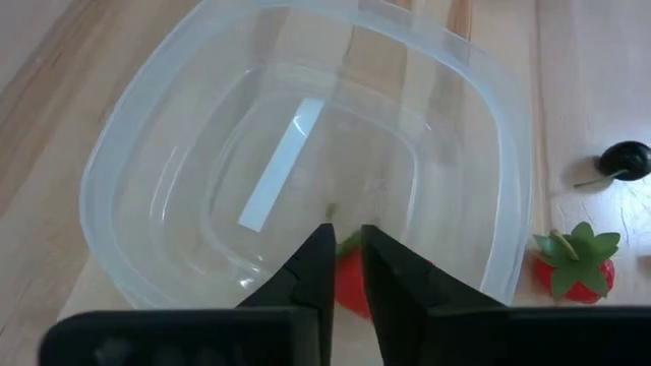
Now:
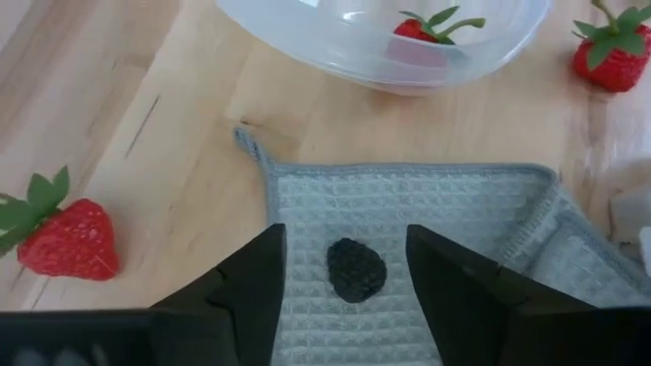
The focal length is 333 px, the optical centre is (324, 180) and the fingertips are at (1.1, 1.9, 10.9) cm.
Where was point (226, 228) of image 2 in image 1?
out of view
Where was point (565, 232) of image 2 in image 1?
out of view
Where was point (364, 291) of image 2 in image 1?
out of view
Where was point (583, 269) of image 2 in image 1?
out of view
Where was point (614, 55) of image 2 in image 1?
[580, 288]
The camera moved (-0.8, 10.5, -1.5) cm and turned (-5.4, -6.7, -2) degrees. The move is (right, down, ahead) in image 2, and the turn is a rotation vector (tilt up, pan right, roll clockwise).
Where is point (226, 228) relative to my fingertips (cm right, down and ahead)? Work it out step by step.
Same point in image 1: out of view, so can't triangulate
Depth: about 15.1 cm
Right of the camera = (x - centre x) * depth / focal length = (226 - 324) * 15.1 / 333 = -4.4 cm
Down from the camera = (y - centre y) * depth / focal length = (228 - 180) * 15.1 / 333 = 2.2 cm
Offset = (right, down, depth) - fingertips = (-4.4, 2.2, 15.1) - (1.1, 1.9, 10.9) = (-5.5, 0.3, 4.2) cm
Between the fingers? no
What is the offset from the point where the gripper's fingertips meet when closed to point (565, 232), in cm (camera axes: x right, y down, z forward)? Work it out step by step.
Same point in image 1: out of view, so can't triangulate
Depth: about 13.7 cm
Right of the camera = (x - centre x) * depth / focal length = (565 - 324) * 13.7 / 333 = 9.9 cm
Down from the camera = (y - centre y) * depth / focal length = (232 - 180) * 13.7 / 333 = 2.1 cm
Offset = (right, down, depth) - fingertips = (9.9, 2.1, 13.7) - (1.1, 1.9, 10.9) = (8.8, 0.2, 2.8) cm
Between the fingers? no
